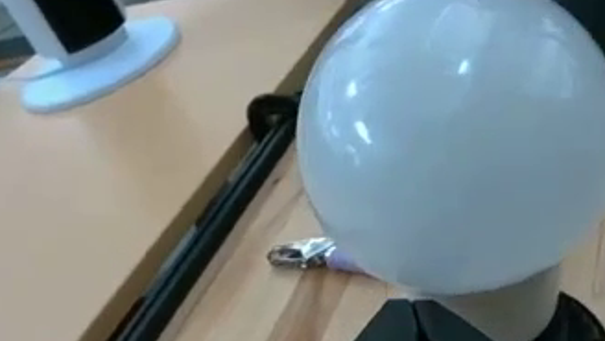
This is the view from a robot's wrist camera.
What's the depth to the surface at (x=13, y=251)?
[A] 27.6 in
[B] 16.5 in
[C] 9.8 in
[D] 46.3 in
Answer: [A]
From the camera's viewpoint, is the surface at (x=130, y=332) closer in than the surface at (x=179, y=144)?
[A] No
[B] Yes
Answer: [B]
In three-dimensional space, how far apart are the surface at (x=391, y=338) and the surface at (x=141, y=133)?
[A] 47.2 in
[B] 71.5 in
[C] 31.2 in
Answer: [C]
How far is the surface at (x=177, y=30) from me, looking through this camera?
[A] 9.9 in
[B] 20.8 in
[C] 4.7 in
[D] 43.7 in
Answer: [D]
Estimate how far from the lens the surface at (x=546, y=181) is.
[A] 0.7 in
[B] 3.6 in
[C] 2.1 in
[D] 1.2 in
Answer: [B]
